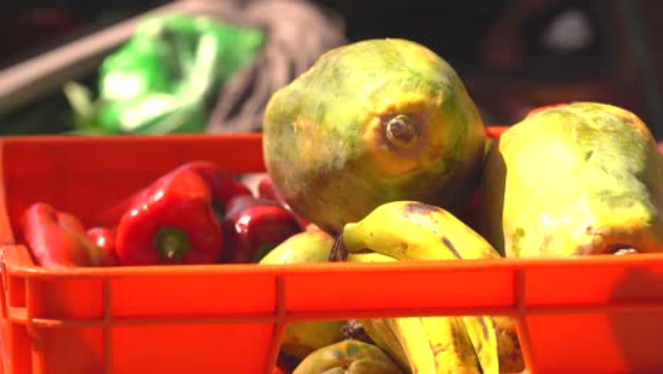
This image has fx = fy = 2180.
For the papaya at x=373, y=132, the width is 0.4 feet.
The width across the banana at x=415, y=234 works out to 0.1 feet.
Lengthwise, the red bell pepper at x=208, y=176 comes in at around 0.3 feet.
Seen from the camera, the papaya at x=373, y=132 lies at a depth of 4.3 feet.
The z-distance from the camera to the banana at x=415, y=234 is 4.0 feet.
